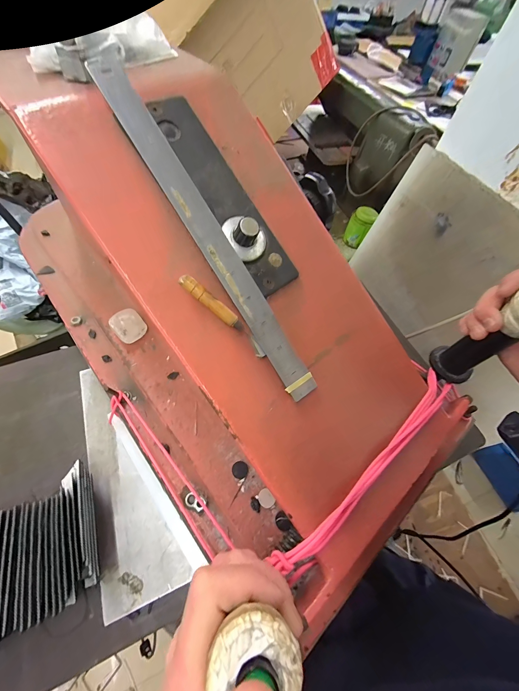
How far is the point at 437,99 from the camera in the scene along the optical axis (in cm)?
195.0

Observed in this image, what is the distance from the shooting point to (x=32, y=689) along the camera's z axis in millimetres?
280

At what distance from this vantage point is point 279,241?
26.6cm

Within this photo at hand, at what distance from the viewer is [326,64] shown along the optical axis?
95.9 centimetres

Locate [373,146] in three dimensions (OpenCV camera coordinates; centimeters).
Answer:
(41.5, -72.5, 98.1)

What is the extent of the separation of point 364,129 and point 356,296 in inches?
41.63

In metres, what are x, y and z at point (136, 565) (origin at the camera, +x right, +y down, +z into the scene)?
(-0.144, 0.256, 0.312)

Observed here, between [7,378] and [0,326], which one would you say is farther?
[0,326]

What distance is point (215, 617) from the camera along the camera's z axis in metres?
0.121

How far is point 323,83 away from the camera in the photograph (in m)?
0.990

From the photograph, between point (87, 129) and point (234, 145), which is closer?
point (87, 129)

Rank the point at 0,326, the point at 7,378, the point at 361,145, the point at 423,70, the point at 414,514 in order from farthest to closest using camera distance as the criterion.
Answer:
the point at 423,70 > the point at 414,514 > the point at 361,145 > the point at 0,326 > the point at 7,378

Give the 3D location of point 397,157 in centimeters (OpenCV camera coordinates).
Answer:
(46.3, -63.4, 90.5)

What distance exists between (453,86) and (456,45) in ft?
0.777

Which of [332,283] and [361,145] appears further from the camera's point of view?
[361,145]

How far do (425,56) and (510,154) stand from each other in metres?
2.213

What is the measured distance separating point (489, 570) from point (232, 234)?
5.510ft

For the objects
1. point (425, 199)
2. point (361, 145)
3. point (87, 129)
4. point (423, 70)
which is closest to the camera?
point (87, 129)

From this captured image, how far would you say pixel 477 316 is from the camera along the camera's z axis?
268mm

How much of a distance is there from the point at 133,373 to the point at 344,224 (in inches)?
43.22

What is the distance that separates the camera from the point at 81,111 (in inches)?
8.65

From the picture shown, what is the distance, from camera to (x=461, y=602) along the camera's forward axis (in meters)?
0.286

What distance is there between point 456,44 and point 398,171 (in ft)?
5.352
